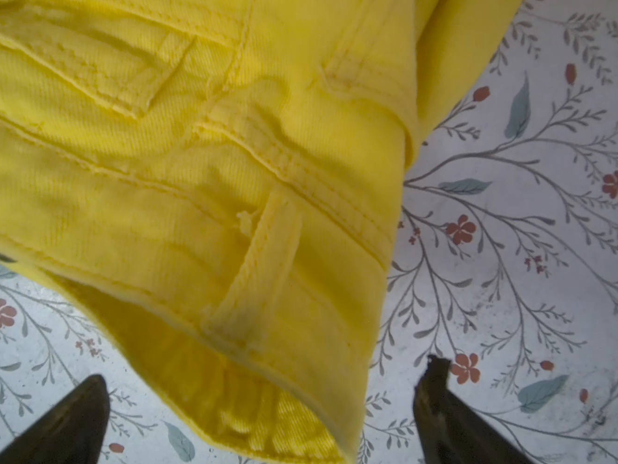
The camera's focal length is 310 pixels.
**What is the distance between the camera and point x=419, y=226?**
18.4 cm.

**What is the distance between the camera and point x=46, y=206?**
8.6 cm.

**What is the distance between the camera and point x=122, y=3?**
9.8 cm.

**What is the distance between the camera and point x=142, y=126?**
9.9 cm.

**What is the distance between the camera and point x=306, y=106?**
11.5 cm.

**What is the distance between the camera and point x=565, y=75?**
18.8 cm.

